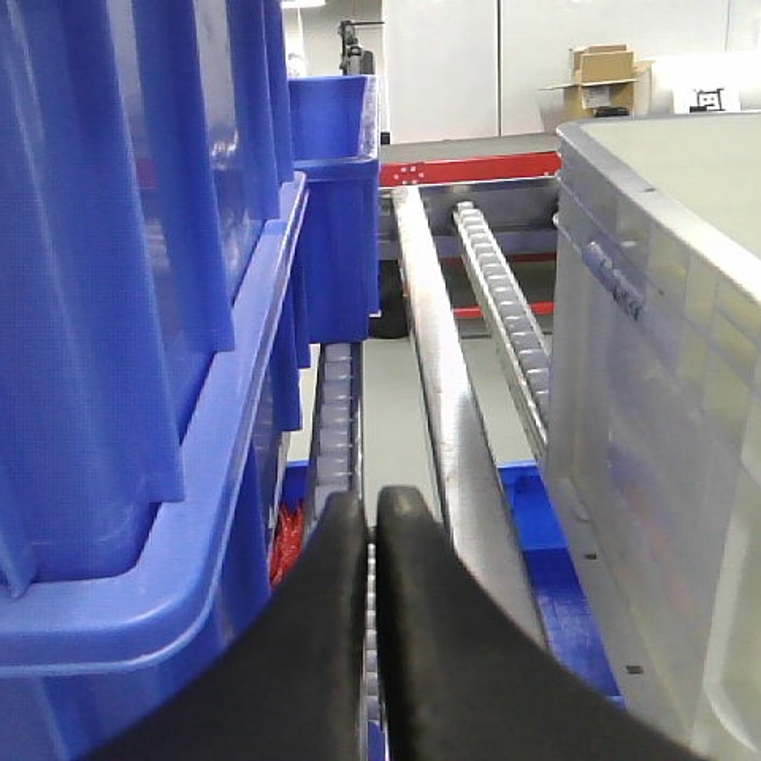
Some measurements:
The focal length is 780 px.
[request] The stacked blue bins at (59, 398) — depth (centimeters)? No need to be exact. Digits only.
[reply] 19
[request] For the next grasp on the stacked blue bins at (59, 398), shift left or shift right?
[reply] left
